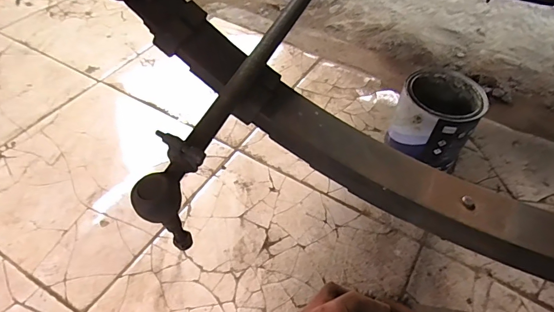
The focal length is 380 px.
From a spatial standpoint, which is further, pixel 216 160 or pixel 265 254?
pixel 216 160

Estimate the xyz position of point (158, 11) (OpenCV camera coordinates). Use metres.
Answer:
(-0.122, -0.149, 0.391)

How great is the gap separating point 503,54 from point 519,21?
0.238 metres

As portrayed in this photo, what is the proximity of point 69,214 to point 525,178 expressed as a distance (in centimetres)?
86.5

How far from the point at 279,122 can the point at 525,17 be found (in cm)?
113.1

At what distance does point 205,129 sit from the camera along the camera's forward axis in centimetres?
37.3

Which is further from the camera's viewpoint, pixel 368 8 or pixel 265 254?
pixel 368 8

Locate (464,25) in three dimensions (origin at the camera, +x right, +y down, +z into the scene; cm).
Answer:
(55.2, -38.3, 111.6)

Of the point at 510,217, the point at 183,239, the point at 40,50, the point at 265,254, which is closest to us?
the point at 183,239

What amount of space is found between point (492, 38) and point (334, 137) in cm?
88.7

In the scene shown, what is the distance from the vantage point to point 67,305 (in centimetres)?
57.2

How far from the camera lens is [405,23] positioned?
42.74 inches

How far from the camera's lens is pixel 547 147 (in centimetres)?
81.1

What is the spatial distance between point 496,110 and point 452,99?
0.686 ft

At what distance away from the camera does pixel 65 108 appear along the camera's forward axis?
0.823m

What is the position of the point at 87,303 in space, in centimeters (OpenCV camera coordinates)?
(-28.8, 22.4, 57.6)

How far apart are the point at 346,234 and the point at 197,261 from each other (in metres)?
0.262

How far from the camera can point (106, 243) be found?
633 mm

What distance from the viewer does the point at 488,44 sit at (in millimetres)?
1054

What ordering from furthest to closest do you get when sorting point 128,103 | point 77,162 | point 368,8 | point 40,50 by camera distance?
point 368,8
point 40,50
point 128,103
point 77,162

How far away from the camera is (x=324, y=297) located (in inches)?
15.08

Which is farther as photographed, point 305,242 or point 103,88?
point 103,88

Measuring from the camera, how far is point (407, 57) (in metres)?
1.001
